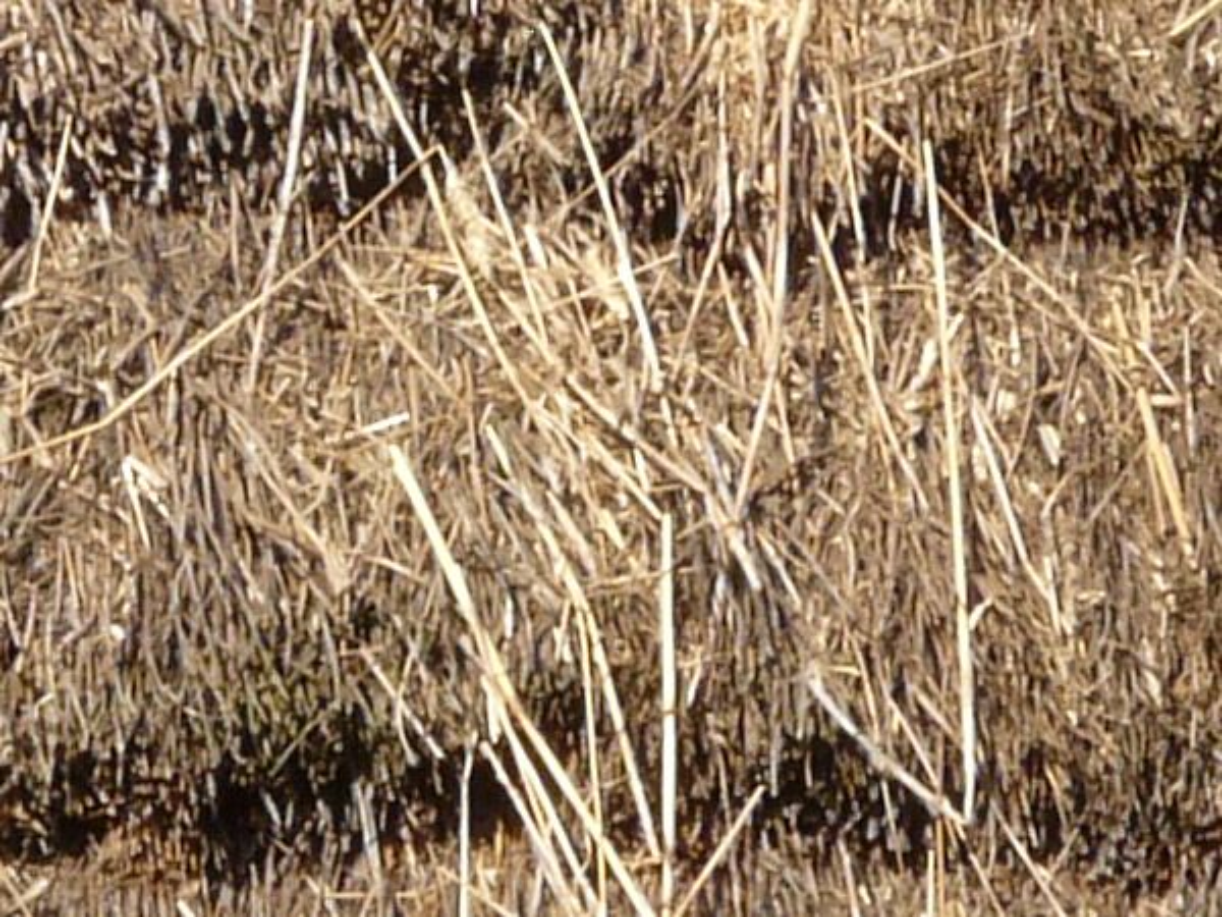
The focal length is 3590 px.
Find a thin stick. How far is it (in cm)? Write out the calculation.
Location: (952, 490)
Opposite edges: (927, 141), (970, 820)
Size in pixels = √((970 - 927)² + (820 - 141)²) = 680 px
True size ≈ 25.0 cm
Depth = focal length × true size / size in pixels = 3590 × 25.0 / 680 = 132.0 cm
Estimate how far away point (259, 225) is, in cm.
133.1
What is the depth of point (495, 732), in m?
1.306
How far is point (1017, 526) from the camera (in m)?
1.335
